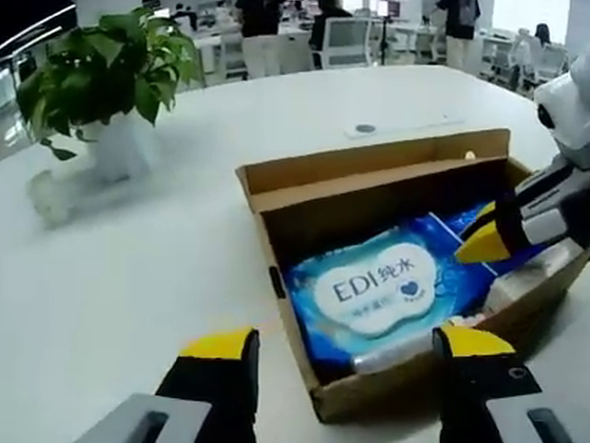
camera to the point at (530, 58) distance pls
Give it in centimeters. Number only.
310.7

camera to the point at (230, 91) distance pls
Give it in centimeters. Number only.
89.3

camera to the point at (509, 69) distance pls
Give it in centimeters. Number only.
329.0

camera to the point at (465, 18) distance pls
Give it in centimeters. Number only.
262.3

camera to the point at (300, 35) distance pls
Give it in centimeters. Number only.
266.2

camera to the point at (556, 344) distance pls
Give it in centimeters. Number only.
19.1

